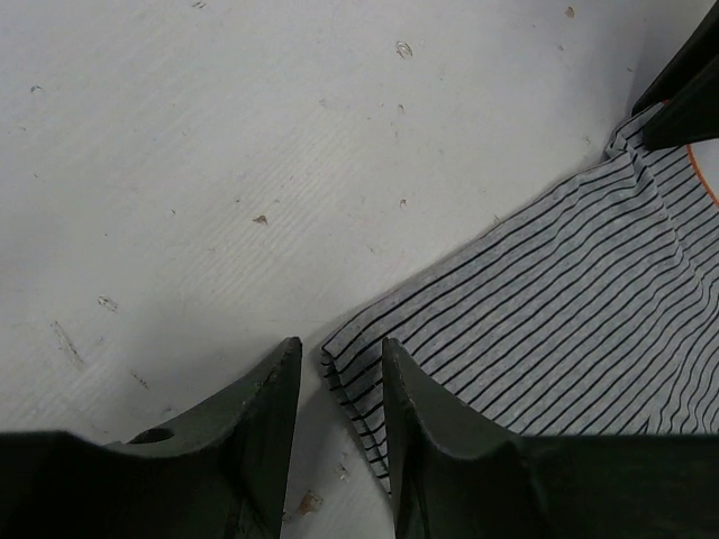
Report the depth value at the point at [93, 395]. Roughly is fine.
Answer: About 13 cm.
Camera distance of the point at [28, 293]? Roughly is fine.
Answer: About 13 cm.
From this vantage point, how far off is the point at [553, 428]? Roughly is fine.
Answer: About 19 cm.
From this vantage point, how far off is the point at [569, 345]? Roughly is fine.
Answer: About 20 cm.
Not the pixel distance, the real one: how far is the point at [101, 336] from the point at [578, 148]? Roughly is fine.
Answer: About 22 cm.
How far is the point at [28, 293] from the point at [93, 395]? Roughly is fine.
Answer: About 4 cm.
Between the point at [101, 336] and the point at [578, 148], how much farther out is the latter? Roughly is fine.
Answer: About 8 cm.
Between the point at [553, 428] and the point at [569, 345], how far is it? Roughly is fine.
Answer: About 4 cm.
